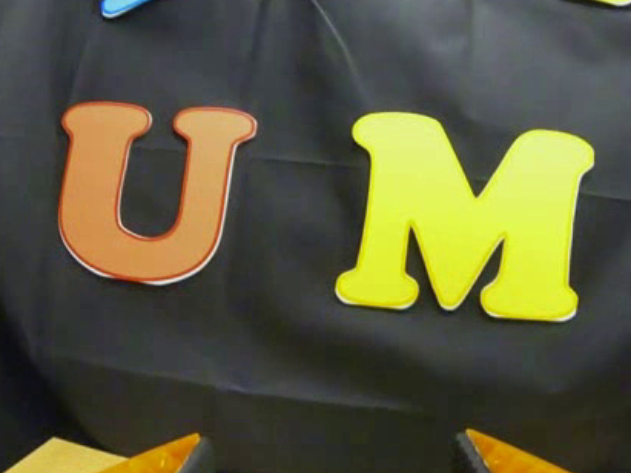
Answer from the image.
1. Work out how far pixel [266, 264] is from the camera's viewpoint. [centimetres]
66.1 centimetres
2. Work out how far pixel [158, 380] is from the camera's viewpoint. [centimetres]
67.2 centimetres
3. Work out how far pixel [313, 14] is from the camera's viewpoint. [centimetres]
64.9 centimetres
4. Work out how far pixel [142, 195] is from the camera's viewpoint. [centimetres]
67.7 centimetres
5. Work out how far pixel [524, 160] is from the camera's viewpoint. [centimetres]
62.4 centimetres
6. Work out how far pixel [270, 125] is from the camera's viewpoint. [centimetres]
66.1 centimetres
